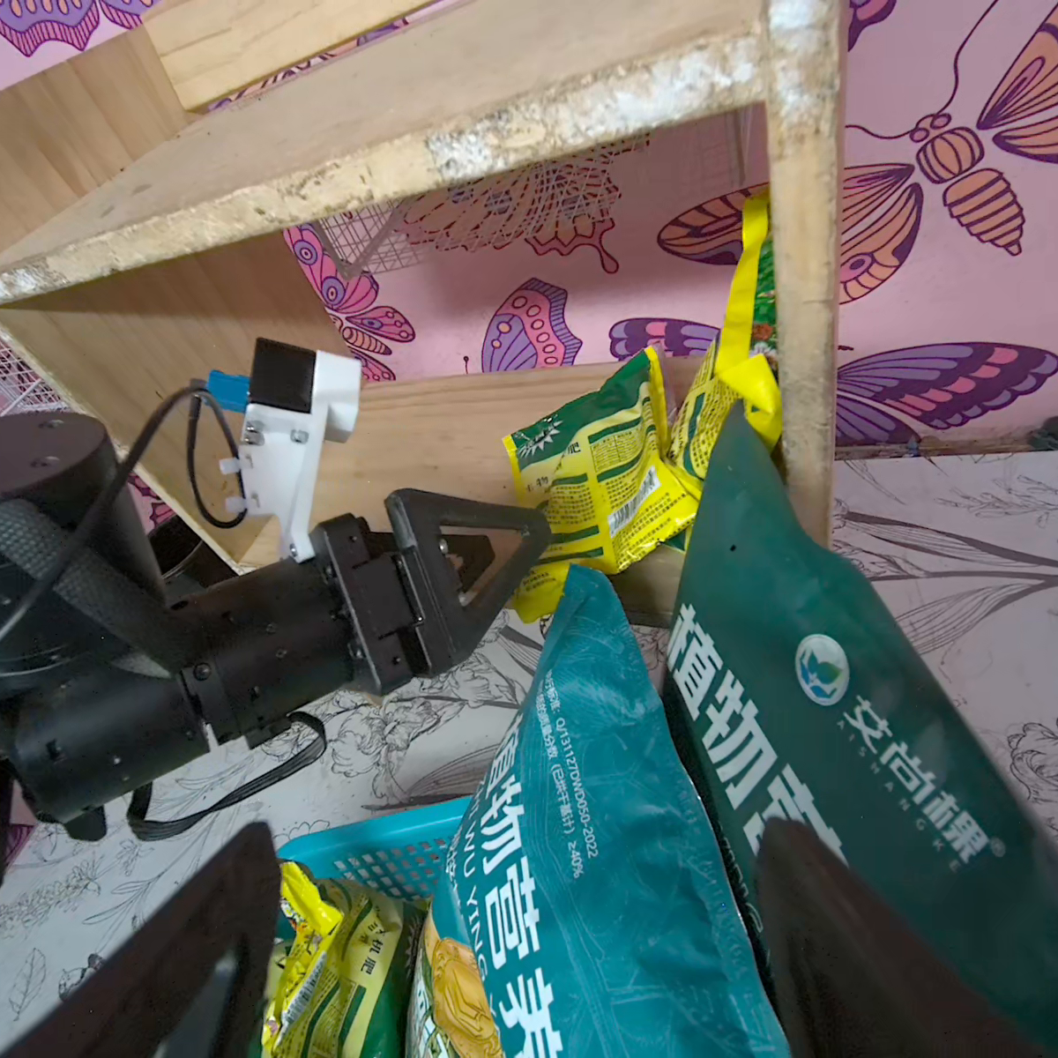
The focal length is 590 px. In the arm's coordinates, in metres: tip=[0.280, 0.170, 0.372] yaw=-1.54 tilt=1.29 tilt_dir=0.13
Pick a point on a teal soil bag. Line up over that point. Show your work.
Teal soil bag: pixel (822, 733)
Going straight down, the gripper lands at: (668, 1014)
Gap right in the image ≈ 0.062 m
Gap up in the image ≈ 0.051 m
Image right, in the arm's axes = (cos(yaw), sin(yaw)) = (cos(-1.54), sin(-1.54)) = (0.031, -1.000)
Image up, in the arm's axes = (-sin(yaw), cos(yaw)) = (1.000, 0.031)
Move = gap right · image right + gap up · image up = 0.062 · (0.031, -1.000) + 0.051 · (1.000, 0.031) = (0.053, -0.060) m
New position = tip + move = (0.280, 0.170) + (0.053, -0.060) = (0.333, 0.110) m
Distance to move = √(0.053² + (-0.060)²) = 0.080 m
Lined up already (within 0.02 m)? 0.080 ≥ 0.02, so no
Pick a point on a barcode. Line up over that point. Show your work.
Barcode: pixel (622, 516)
Going straight down, the gripper lands at: (668, 1014)
Gap right in the image ≈ 0.012 m, ignoring height (the point only appears left of the landing spot because of the viewpoint)
Gap up in the image ≈ 0.185 m
Image right, in the arm's axes = (cos(yaw), sin(yaw)) = (cos(-1.54), sin(-1.54)) = (0.031, -1.000)
Image up, in the arm's axes = (-sin(yaw), cos(yaw)) = (1.000, 0.031)
Move = gap right · image right + gap up · image up = 0.012 · (0.031, -1.000) + 0.185 · (1.000, 0.031) = (0.185, -0.006) m
New position = tip + move = (0.280, 0.170) + (0.185, -0.006) = (0.465, 0.164) m
Distance to move = √(0.185² + (-0.006)²) = 0.185 m
Lined up already (within 0.02 m)? 0.185 ≥ 0.02, so no
